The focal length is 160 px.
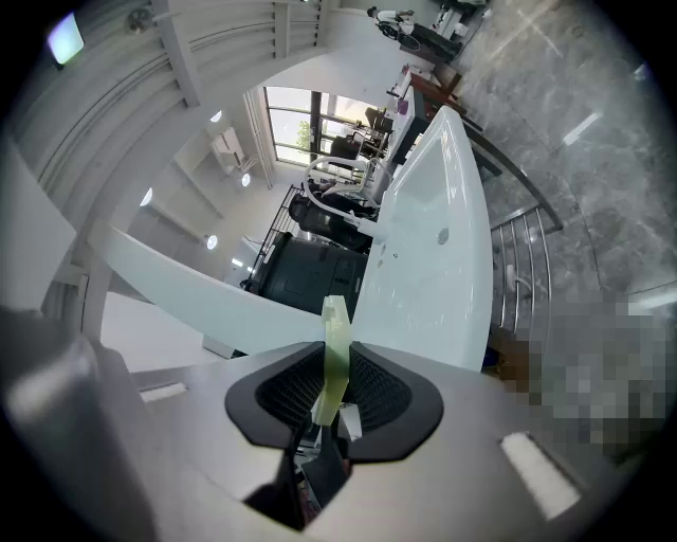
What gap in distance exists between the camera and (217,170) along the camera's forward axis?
13.389 ft

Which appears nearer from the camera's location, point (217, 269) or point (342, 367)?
point (342, 367)

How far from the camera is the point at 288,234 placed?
1.04 metres

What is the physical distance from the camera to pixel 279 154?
5169 millimetres

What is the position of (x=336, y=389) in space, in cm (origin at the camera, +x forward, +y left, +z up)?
(10.0, 0.2, -8.9)

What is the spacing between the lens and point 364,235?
1.44 metres

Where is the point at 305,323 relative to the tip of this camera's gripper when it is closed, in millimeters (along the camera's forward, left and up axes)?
(467, 120, -160)

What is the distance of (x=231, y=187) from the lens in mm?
5103

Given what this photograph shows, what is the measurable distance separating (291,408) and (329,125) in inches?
229.02

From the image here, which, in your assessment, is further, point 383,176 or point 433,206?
point 383,176

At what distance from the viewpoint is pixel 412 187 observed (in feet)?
1.83

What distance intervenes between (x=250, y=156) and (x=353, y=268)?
253.41 inches

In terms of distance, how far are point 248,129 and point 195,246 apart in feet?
13.69

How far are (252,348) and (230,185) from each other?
22.283 feet

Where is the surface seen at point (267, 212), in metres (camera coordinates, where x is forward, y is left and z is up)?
(5.655, 2.755, 2.072)

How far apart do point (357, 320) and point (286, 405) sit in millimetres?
533

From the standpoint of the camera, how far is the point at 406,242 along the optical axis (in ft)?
1.85

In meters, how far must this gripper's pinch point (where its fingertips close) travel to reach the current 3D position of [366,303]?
0.49

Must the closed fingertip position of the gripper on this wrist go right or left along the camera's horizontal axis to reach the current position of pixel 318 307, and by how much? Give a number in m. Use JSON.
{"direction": "left", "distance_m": 0.107}

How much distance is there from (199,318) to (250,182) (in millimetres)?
7038

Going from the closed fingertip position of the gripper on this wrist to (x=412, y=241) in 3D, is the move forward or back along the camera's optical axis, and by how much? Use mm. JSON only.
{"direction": "forward", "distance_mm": 459}

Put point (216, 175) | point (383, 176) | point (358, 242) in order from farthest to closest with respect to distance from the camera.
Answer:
point (216, 175) → point (358, 242) → point (383, 176)

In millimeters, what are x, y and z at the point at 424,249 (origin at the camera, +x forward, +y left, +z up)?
(550, -316, 63)

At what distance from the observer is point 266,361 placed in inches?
2.81

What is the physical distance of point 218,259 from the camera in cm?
466.7

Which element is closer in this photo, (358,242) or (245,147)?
(358,242)

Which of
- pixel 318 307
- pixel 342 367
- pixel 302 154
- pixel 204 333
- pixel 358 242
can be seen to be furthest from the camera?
pixel 302 154
